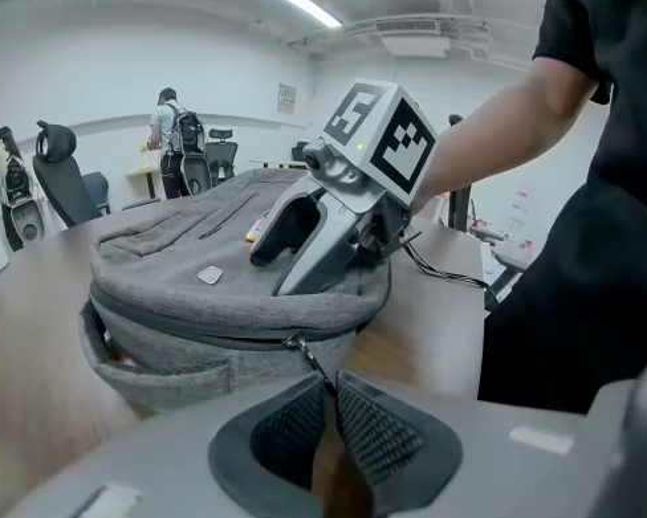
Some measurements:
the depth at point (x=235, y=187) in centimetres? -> Around 35.9 centimeters
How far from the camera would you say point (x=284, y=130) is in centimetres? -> Around 376.8 centimeters
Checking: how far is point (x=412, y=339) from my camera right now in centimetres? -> Around 16.2 centimeters
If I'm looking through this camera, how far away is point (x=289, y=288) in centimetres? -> Around 15.5 centimeters
